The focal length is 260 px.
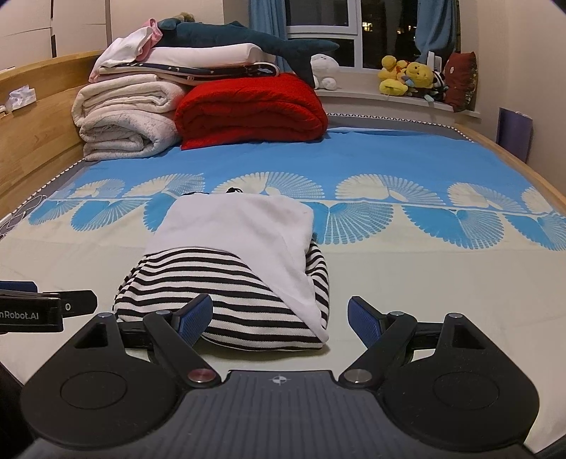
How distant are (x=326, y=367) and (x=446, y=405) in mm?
239

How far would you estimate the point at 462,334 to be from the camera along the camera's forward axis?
72mm

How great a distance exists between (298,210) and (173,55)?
0.969 meters

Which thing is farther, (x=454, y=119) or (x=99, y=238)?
(x=454, y=119)

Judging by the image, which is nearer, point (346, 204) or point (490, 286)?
point (490, 286)

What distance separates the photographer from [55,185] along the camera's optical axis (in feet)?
2.698

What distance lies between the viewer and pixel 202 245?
0.339 m

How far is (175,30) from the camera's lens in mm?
852

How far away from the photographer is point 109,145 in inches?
37.51

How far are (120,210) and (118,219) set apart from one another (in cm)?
5.5

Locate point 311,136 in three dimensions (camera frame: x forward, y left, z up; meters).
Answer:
(0.916, -0.110, 0.369)

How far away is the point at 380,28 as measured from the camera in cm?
155.0

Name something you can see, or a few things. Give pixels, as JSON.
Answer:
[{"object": "wooden headboard", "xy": [32, 123]}]

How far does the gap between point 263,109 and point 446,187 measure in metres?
0.640

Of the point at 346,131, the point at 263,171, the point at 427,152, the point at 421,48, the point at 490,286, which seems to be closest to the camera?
the point at 490,286

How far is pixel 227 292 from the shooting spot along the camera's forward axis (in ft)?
0.929

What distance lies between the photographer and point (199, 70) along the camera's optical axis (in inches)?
34.04

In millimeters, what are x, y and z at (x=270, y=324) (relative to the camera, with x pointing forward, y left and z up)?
(269, 10, -91)
